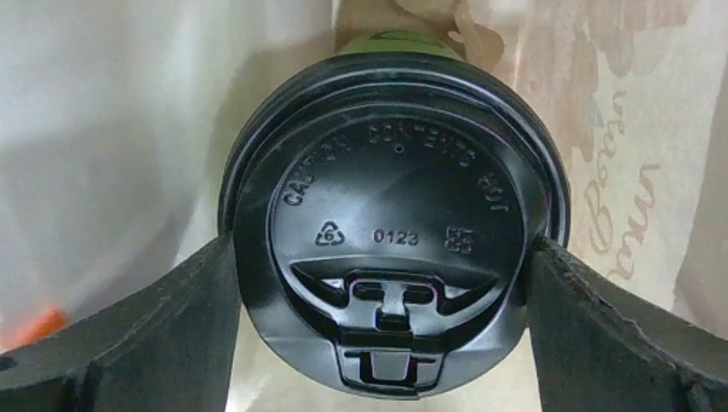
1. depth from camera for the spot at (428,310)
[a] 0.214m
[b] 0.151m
[b] 0.151m
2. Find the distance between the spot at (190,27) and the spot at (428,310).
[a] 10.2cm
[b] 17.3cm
[b] 17.3cm
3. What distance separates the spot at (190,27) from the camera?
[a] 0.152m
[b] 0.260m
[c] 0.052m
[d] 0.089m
[b] 0.260m
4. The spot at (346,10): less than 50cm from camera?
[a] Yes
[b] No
[a] Yes
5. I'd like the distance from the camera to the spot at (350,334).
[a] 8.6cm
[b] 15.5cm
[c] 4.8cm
[b] 15.5cm
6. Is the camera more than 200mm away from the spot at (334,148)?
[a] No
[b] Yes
[a] No
